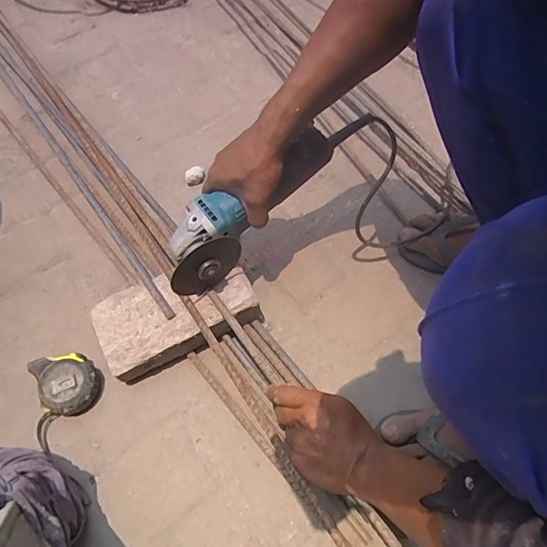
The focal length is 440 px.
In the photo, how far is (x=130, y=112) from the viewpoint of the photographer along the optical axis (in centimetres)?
85.7

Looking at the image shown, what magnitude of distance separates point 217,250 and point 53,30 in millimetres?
828

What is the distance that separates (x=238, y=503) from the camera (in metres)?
0.53

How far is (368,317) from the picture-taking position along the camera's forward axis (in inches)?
25.01

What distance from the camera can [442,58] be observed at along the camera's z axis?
37.5 cm

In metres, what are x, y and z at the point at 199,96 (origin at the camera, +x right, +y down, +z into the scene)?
(-0.149, -0.356, 0.877)

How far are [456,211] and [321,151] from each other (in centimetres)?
27.4

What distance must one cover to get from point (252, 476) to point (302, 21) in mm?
982

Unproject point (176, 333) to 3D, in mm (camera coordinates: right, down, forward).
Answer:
(-124, 77, 560)

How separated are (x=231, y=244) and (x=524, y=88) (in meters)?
0.33

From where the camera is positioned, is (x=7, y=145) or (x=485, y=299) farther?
(x=7, y=145)

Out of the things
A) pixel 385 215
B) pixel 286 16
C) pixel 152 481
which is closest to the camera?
pixel 152 481

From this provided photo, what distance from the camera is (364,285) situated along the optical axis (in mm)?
660

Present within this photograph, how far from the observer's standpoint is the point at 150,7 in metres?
1.03

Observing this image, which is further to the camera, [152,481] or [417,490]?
[152,481]

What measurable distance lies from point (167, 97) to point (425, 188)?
0.54m

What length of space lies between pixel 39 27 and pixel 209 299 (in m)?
0.86

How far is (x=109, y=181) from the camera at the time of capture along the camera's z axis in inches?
26.54

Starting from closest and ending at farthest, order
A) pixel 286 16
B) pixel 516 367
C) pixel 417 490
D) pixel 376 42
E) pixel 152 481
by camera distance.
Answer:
pixel 516 367
pixel 417 490
pixel 376 42
pixel 152 481
pixel 286 16

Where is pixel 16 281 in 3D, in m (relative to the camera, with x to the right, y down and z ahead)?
(-0.396, 0.012, 0.672)

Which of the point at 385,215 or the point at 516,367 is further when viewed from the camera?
the point at 385,215

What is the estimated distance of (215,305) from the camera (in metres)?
0.57

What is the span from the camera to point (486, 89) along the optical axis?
1.188ft
